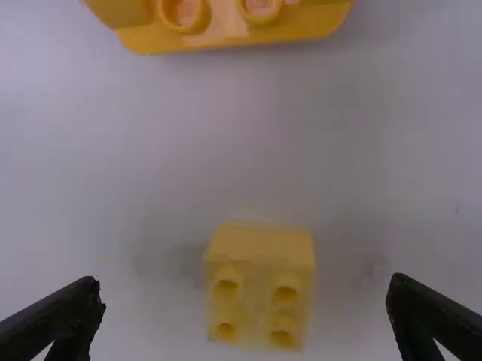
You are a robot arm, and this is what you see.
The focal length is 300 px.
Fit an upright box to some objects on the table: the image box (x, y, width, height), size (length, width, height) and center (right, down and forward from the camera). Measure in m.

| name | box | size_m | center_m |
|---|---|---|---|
| yellow toy block | [203, 223, 112, 128] | [0.031, 0.030, 0.023] | [0.006, 0.032, 0.094] |

